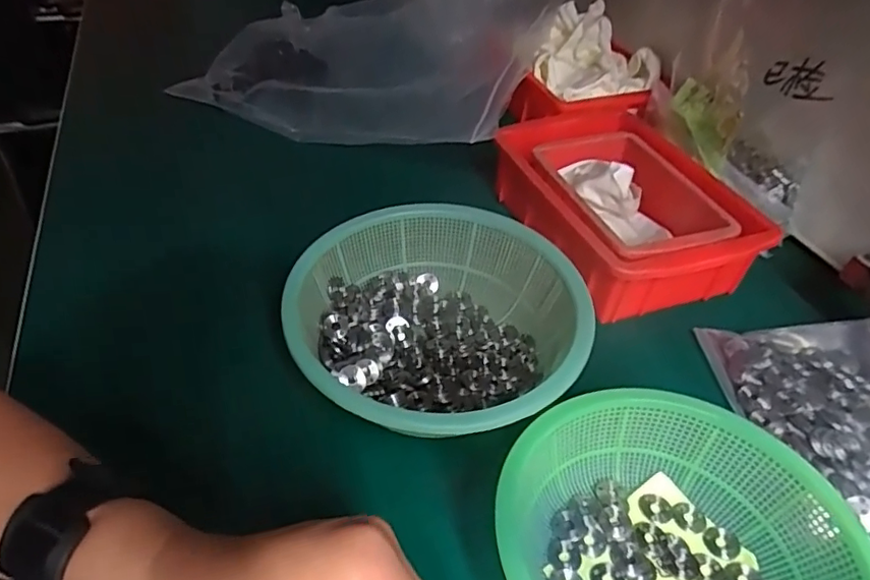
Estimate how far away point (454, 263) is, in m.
0.35
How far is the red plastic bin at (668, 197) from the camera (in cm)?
47.4
